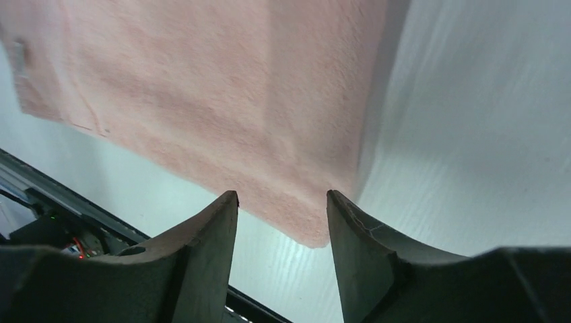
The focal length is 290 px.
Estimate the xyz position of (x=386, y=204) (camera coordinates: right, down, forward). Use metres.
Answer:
(0.064, 0.026, 0.181)

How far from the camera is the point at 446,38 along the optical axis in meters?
0.129

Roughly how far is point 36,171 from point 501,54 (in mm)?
589

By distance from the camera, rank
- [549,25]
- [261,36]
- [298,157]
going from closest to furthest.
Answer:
[549,25] < [261,36] < [298,157]

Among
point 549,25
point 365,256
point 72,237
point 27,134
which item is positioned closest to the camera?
point 365,256

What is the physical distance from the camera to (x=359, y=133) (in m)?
0.169

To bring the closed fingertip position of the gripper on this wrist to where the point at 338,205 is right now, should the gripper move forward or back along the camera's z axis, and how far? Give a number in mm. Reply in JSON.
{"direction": "back", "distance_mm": 27}

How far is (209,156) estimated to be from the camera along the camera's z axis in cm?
23.9

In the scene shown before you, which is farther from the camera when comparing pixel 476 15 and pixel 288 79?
pixel 288 79

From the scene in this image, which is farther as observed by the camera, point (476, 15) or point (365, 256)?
point (476, 15)

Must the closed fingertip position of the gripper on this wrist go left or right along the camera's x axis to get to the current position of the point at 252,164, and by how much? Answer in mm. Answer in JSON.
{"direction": "left", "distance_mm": 22}

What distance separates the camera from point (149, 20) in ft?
0.675

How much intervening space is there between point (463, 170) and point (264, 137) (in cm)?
12.0

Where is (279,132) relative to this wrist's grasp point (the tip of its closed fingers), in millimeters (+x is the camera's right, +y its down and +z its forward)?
(-1, -37, 46)

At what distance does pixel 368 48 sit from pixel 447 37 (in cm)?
3.5

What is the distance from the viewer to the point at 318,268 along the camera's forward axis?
0.238 meters

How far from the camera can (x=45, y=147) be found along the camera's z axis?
39.1cm

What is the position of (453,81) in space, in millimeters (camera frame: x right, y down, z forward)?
(79, -38, 135)

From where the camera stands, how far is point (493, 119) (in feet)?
0.439

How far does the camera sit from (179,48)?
8.03 inches

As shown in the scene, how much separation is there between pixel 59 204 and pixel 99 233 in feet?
0.299

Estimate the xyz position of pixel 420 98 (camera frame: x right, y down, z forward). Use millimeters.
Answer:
(68, -32, 145)

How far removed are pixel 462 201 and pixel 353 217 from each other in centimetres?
8.9

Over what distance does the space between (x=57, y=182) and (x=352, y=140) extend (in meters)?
0.467

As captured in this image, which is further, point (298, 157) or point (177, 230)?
point (298, 157)

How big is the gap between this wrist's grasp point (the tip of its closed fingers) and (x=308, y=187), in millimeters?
58

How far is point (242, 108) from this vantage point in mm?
201
